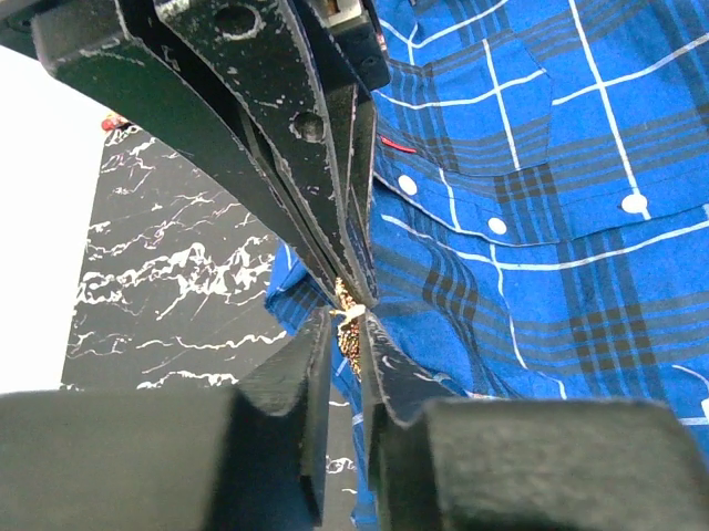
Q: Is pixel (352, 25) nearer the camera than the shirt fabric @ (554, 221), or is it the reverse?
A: pixel (352, 25)
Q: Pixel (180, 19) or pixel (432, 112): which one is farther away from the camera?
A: pixel (432, 112)
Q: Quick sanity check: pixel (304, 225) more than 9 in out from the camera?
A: no
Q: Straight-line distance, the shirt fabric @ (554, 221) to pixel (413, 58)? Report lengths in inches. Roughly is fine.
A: approximately 7 in
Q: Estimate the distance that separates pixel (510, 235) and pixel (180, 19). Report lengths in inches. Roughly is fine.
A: approximately 10 in
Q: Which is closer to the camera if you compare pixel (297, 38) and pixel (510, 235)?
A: pixel (297, 38)
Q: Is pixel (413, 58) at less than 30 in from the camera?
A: yes
